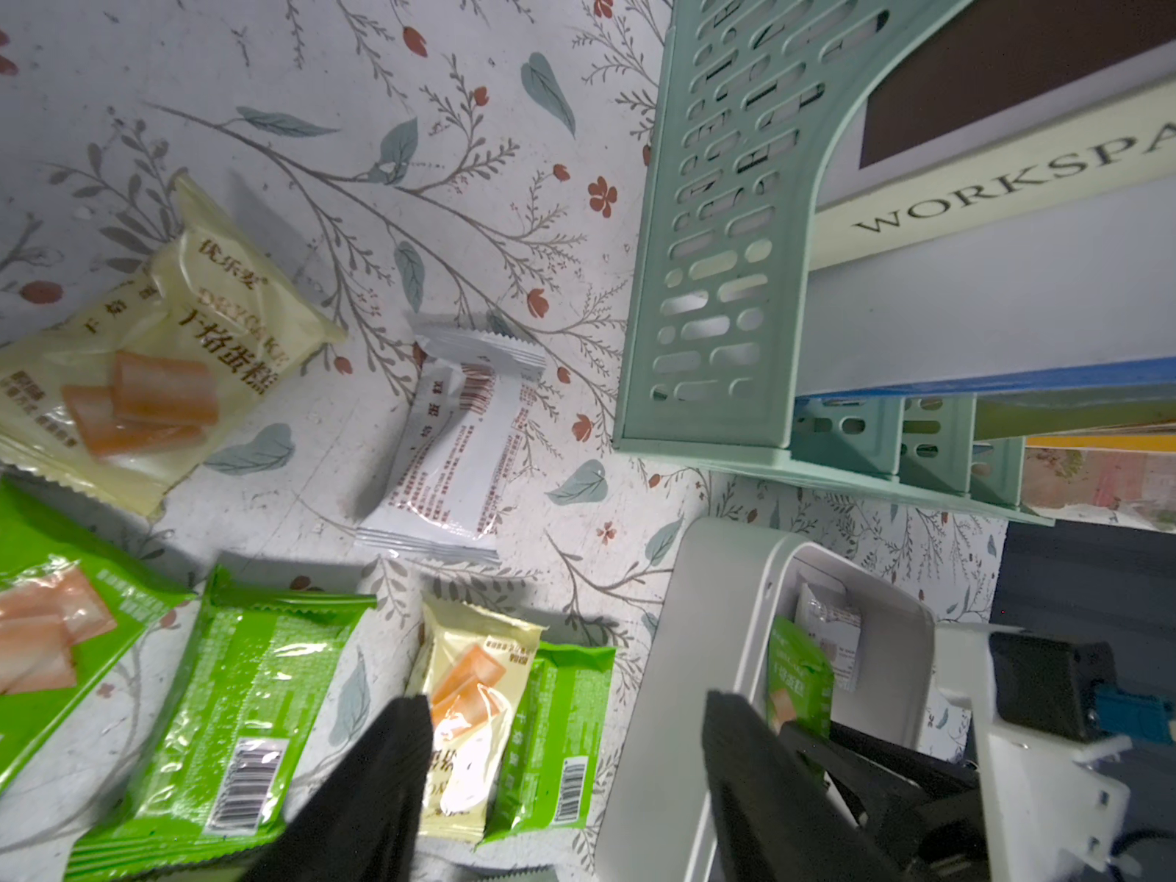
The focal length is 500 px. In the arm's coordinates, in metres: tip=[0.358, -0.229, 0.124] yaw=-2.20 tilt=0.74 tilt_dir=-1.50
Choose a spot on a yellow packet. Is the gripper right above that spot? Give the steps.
Yellow packet: pixel (123, 366)
Going straight down, the gripper lands at: (391, 581)
Offset right in the picture ≈ -0.073 m
Offset up in the picture ≈ 0.068 m
Picture right, in the arm's axes = (cos(yaw), sin(yaw)) = (cos(-2.20), sin(-2.20)) = (-0.589, -0.808)
Picture up, in the arm's axes = (-sin(yaw), cos(yaw)) = (0.808, -0.589)
Move = offset right × picture right + offset up × picture up = -0.073 × (-0.589, -0.808) + 0.068 × (0.808, -0.589) = (0.098, 0.019) m
Target = tip + move = (0.358, -0.229) + (0.098, 0.019) = (0.456, -0.210) m
Length of the move = √(0.098² + 0.019²) = 0.100 m
Lined up (within 0.02 m)? 0.100 ≥ 0.02, so no
